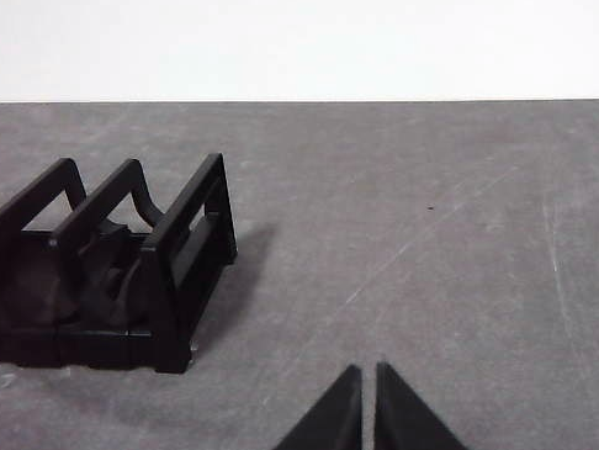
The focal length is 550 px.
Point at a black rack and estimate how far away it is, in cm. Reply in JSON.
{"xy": [94, 294], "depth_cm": 29.2}
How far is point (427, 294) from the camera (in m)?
0.356
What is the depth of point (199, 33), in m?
0.647
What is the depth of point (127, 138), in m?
0.585
